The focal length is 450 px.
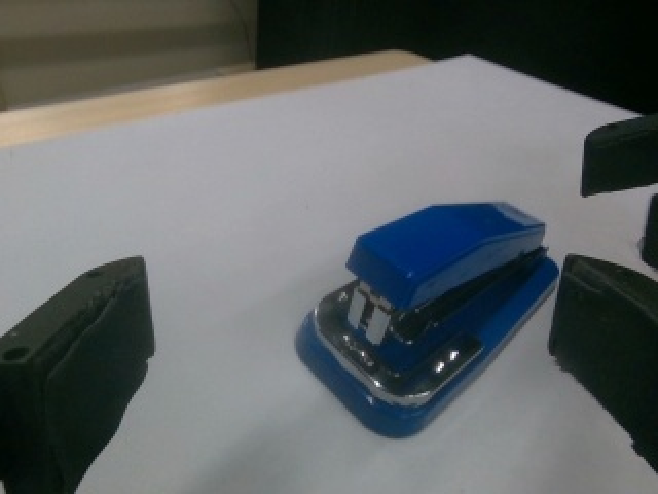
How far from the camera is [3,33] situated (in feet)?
3.59

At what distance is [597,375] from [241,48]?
1.77 m

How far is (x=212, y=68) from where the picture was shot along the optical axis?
1.60 m

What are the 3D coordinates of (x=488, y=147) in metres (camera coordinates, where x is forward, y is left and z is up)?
(0.353, -0.123, 0.077)

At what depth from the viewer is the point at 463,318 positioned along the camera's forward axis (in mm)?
177

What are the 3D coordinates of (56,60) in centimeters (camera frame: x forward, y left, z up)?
(121.6, 77.3, 52.8)

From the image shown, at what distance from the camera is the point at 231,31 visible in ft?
5.16

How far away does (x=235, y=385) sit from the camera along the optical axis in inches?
6.16

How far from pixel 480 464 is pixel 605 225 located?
0.660 feet

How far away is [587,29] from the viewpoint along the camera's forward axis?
788mm

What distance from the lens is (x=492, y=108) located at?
0.42 meters

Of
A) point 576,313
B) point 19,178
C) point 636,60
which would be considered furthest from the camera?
point 636,60

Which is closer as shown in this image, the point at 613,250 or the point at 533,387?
the point at 533,387

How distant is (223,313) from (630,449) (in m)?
0.16

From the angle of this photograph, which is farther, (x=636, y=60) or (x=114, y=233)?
(x=636, y=60)

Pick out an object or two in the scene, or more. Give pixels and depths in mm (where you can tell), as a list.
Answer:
- table (177, 186): 248 mm
- stapler (432, 309)

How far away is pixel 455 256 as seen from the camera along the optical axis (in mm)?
143

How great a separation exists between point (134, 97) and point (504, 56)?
30.71 inches
